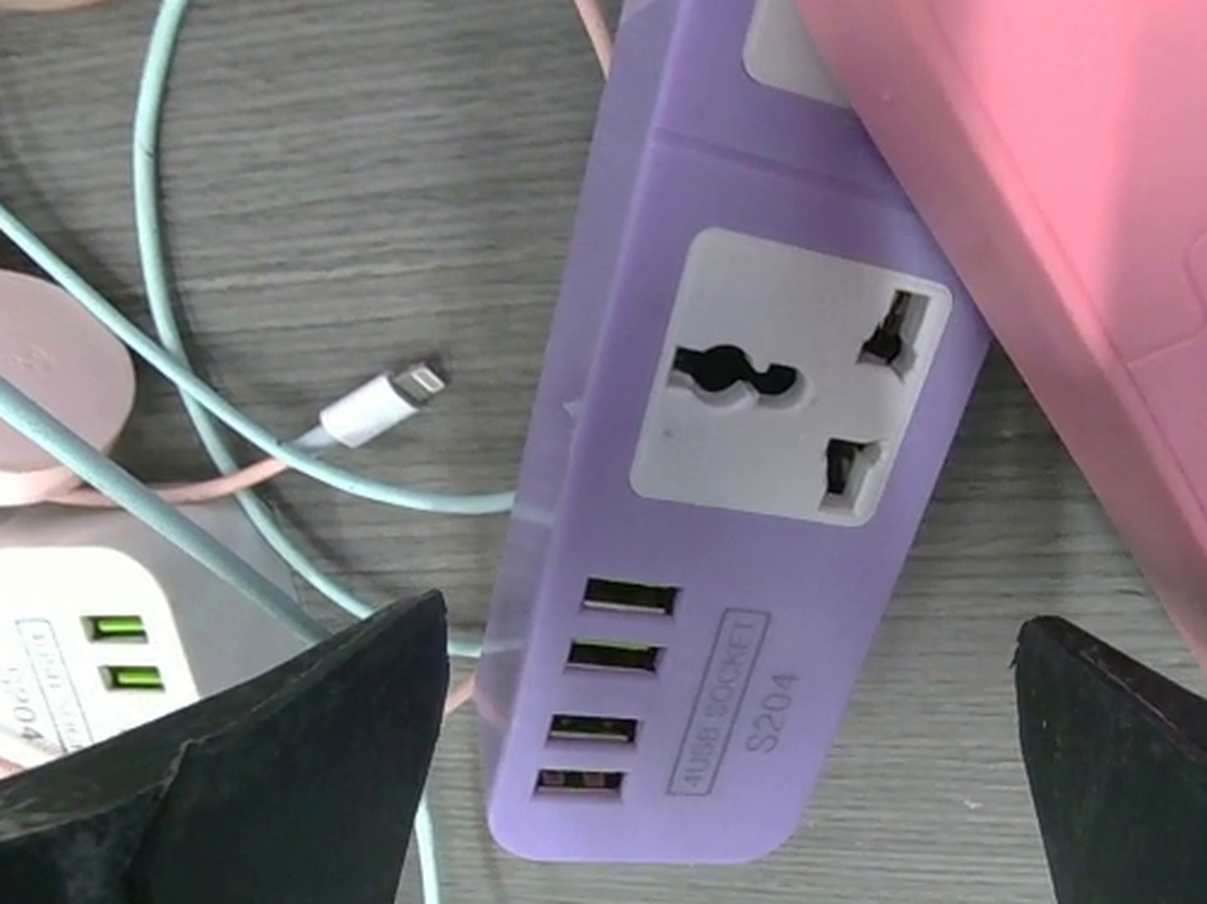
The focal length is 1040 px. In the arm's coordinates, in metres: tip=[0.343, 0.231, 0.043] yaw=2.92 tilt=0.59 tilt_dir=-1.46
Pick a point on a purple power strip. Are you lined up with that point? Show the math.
Purple power strip: at (688, 607)
Spot straight below the gripper: (727, 632)
Offset right in the picture ≈ -0.002 m
Offset up in the picture ≈ 0.010 m
Picture right, in the arm's axes = (cos(yaw), sin(yaw)) = (cos(2.92), sin(2.92)) = (-0.976, 0.220)
Picture up, in the arm's axes = (-sin(yaw), cos(yaw)) = (-0.220, -0.976)
Move = offset right × picture right + offset up × picture up = -0.002 × (-0.976, 0.220) + 0.010 × (-0.220, -0.976) = (0.000, -0.010) m
Target = tip + move = (0.343, 0.231) + (0.000, -0.010) = (0.343, 0.221) m
Distance to move = √(0.000² + (-0.010)²) = 0.010 m
Lined up (within 0.02 m)? 0.010 < 0.02, so yes
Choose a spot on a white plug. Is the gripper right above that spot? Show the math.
White plug: at (94, 633)
Spot straight below the gripper: (727, 632)
Offset right in the picture ≈ -0.109 m
Offset up in the picture ≈ -0.011 m
Picture right, in the arm's axes = (cos(yaw), sin(yaw)) = (cos(2.92), sin(2.92)) = (-0.976, 0.220)
Picture up, in the arm's axes = (-sin(yaw), cos(yaw)) = (-0.220, -0.976)
Move = offset right × picture right + offset up × picture up = -0.109 × (-0.976, 0.220) + (-0.011) × (-0.220, -0.976) = (0.109, -0.013) m
Target = tip + move = (0.343, 0.231) + (0.109, -0.013) = (0.452, 0.218) m
Distance to move = √(0.109² + (-0.013)²) = 0.110 m
Lined up (within 0.02 m)? 0.110 ≥ 0.02, so no
